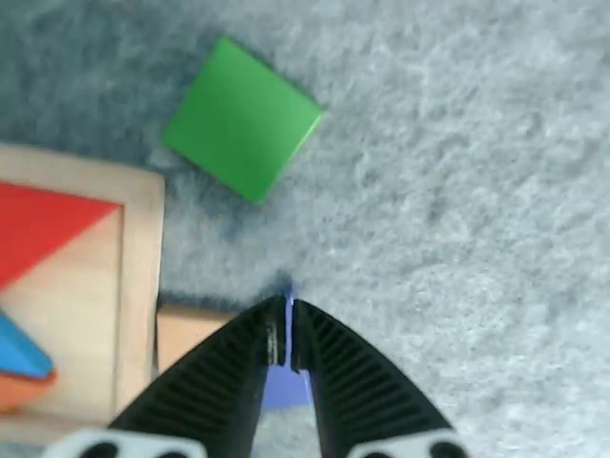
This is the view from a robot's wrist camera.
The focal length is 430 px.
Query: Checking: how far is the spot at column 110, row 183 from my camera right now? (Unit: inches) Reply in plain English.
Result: It's about 5.3 inches away.
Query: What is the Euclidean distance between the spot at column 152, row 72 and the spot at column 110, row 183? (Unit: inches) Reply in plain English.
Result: Around 1.4 inches, point to point.
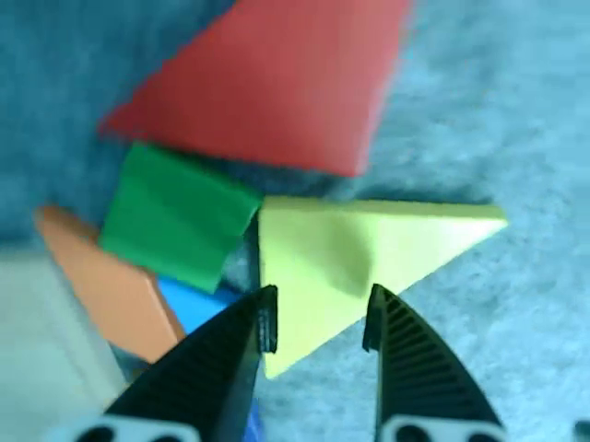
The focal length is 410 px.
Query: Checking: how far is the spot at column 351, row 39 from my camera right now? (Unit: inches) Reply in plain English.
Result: It's about 3.7 inches away.
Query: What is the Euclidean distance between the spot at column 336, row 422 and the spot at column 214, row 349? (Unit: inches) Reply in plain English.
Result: Around 4.0 inches, point to point.
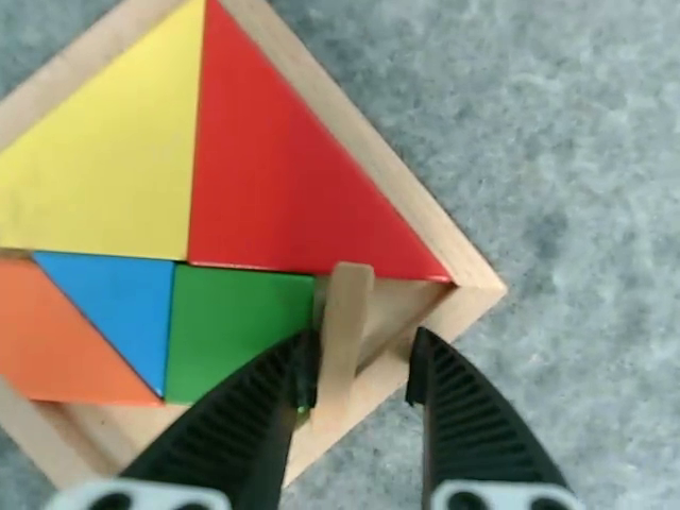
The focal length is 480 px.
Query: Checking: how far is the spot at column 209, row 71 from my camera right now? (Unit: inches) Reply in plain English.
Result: It's about 4.7 inches away.
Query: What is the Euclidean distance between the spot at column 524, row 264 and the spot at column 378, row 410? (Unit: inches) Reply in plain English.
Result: Around 2.3 inches, point to point.
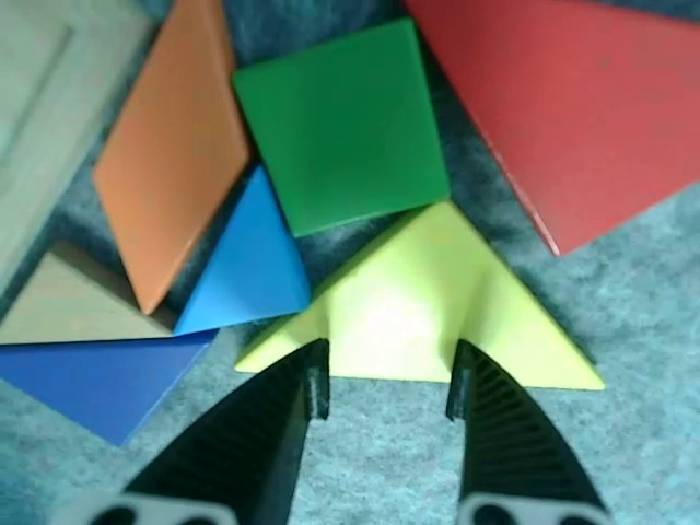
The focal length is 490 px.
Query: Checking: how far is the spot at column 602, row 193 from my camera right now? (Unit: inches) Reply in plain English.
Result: It's about 3.9 inches away.
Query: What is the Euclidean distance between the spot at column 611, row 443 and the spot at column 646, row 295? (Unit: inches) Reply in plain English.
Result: Around 2.2 inches, point to point.
